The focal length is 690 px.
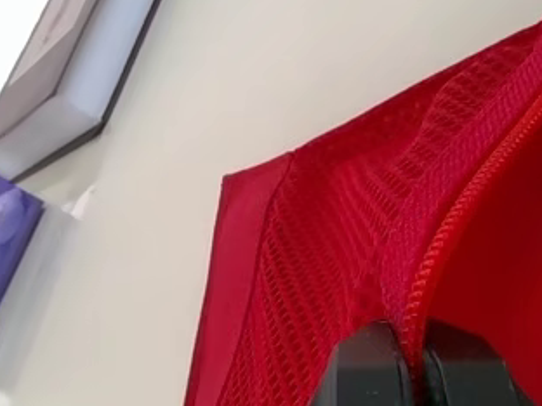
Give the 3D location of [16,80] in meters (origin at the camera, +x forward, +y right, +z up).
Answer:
(0.531, -0.185, 0.088)

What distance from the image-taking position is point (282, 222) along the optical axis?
0.549 feet

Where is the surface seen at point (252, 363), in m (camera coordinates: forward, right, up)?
(0.152, -0.004, -0.036)

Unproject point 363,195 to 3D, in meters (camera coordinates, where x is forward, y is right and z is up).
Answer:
(0.152, 0.021, 0.002)

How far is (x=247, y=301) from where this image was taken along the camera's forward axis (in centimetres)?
18.5

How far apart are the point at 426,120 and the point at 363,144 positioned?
0.02m

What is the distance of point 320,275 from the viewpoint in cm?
14.9

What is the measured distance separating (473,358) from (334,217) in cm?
8.3

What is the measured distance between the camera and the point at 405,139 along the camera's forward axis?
0.15 m

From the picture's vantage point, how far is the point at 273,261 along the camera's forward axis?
16.5cm

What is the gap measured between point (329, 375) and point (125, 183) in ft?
0.98

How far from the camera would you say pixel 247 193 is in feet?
0.66

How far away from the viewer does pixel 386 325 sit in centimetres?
8.9

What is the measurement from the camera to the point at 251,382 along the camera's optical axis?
0.15 meters

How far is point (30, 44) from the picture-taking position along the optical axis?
561 millimetres

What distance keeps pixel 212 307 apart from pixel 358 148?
7.7cm

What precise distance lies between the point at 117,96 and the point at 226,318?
283mm

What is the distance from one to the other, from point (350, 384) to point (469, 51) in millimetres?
138
